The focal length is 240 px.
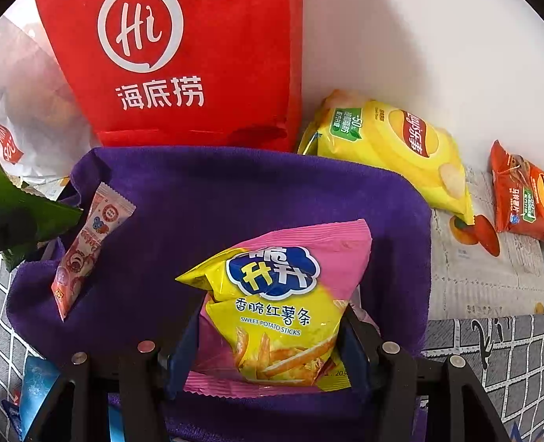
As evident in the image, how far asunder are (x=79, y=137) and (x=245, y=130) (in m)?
0.23

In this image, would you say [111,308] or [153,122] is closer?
[111,308]

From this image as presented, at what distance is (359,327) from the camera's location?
3.32 inches

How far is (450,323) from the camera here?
0.445ft

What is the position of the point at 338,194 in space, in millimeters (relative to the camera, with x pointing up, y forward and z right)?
(22, 191, 54)

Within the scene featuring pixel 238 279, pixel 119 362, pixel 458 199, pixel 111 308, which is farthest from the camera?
pixel 458 199

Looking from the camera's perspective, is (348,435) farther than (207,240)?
No

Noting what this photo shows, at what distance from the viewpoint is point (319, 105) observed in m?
0.26

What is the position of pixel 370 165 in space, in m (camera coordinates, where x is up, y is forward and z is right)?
(0.048, 0.189, 0.083)

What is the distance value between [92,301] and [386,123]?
1.010 feet

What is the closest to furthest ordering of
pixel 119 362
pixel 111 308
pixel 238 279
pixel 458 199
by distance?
pixel 119 362 → pixel 238 279 → pixel 111 308 → pixel 458 199

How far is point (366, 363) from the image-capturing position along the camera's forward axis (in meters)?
0.07

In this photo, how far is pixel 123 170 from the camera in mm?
222

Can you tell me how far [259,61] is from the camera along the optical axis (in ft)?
0.44

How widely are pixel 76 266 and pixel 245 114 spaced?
7.25 inches

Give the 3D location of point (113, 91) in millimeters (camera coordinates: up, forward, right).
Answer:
(124, 165, -146)

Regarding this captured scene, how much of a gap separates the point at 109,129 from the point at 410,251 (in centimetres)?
30.7

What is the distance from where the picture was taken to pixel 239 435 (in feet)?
0.31

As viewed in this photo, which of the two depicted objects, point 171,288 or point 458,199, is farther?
point 458,199

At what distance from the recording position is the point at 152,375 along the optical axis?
2.35 inches

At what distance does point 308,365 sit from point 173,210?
0.561 ft

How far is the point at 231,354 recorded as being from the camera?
0.09 metres

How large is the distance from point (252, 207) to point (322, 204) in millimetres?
57
